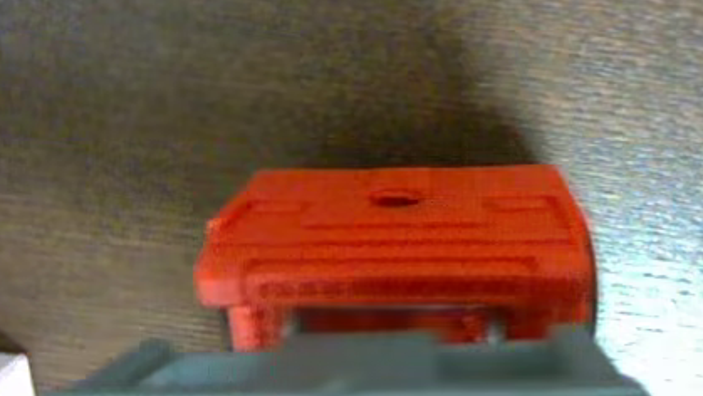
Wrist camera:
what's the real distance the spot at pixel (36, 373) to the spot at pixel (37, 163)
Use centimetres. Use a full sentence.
Between the spot at pixel (36, 373) and the spot at pixel (37, 163), the distance is 5.6 cm.
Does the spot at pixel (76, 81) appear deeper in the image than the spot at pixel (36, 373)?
No
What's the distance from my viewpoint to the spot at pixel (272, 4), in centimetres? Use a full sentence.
The camera is separated from the spot at pixel (272, 4) by 10.6 cm.
